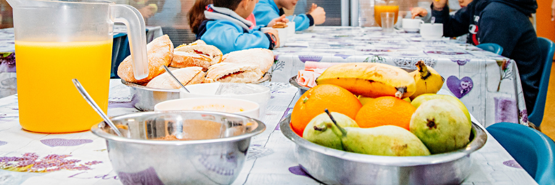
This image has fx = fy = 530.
Operator: Between the two, the metal bowl at pixel (161, 95) and the white ceramic bowl at pixel (212, 106), which is the larger?
Robot: The metal bowl.
Operator: Tell me how long the green pear at pixel (382, 141) is, end to end.
Robot: 9.6 cm.
Operator: What's the depth to the sandwich at pixel (180, 76)?
Robot: 96.2 cm.
Operator: The green pear at pixel (382, 141) or the banana at pixel (370, 79): which one is nearer the camera?
Robot: The green pear.
Operator: What's the range from the camera to the white ceramic bowl at pixel (212, 106)?
Robot: 77.9 cm.
Operator: Could you estimate how far the metal bowl at pixel (161, 95) is from the camera?
Robot: 87.7 cm.
